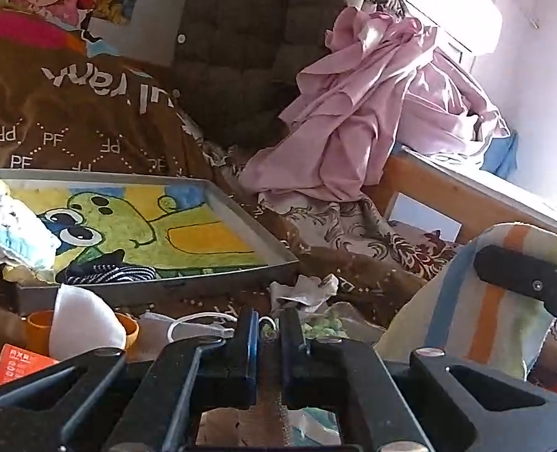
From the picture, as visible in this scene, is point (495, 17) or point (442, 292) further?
point (495, 17)

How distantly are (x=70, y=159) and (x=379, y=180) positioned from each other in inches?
19.90

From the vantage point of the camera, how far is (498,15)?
2145 mm

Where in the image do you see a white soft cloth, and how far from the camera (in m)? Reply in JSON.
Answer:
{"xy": [86, 321], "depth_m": 0.342}

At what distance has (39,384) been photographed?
77mm

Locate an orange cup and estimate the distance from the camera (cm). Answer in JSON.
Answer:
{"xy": [39, 327], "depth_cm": 32.7}

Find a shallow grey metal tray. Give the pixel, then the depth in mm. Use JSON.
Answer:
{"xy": [264, 243], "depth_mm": 654}

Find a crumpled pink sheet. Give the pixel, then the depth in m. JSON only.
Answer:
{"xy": [351, 115], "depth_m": 0.784}

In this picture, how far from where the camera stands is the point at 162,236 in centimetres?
61.5

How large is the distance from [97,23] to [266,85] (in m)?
0.561

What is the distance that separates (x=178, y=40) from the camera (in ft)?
3.338

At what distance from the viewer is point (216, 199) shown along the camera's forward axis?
2.417 feet

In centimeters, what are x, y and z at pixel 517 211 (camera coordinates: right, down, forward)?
(36.5, -1.9, 64.6)

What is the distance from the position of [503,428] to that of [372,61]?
84.3 centimetres

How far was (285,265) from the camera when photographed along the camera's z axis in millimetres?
584

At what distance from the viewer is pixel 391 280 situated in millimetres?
564

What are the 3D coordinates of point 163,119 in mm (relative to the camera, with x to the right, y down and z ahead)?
(-202, -187, 790)

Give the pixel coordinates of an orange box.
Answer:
(20, 365)

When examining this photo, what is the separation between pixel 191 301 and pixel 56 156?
0.329 metres

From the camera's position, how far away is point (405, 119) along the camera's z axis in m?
0.807

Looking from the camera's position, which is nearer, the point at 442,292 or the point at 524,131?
the point at 442,292

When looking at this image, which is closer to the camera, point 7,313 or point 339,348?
point 339,348
